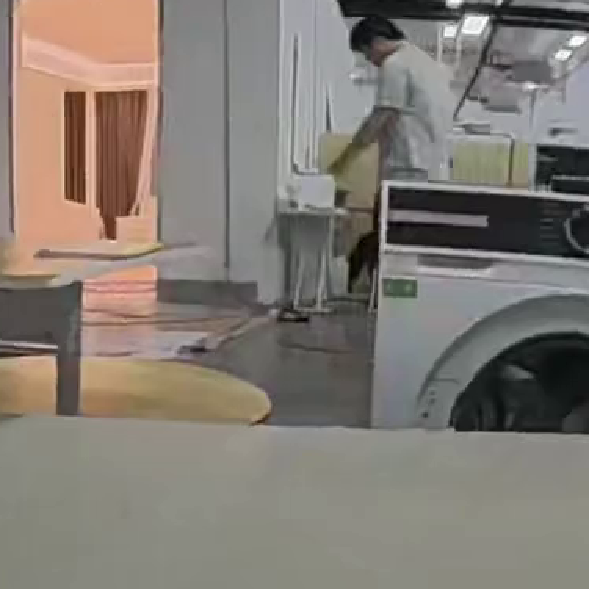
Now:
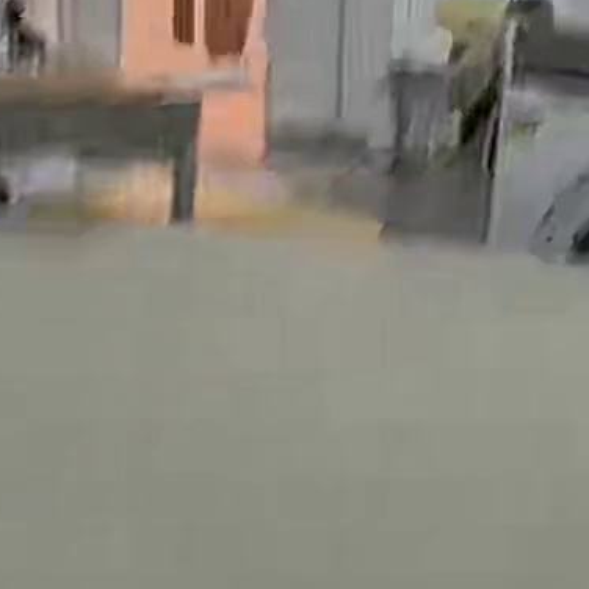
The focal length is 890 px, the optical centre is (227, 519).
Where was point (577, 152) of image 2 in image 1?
[454, 315]
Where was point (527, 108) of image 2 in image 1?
[403, 273]
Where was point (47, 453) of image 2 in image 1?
out of view
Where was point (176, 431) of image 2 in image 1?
out of view
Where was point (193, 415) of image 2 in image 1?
out of view
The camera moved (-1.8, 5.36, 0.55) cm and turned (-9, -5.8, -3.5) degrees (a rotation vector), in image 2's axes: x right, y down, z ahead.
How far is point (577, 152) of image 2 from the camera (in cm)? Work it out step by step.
Match in image 1: (454, 315)
Lens distortion: too large to triangulate
Depth by eye ≈ 112.5 cm
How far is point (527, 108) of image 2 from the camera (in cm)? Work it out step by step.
Match in image 1: (403, 273)
Lens distortion: too large to triangulate
Depth by eye ≈ 111.8 cm
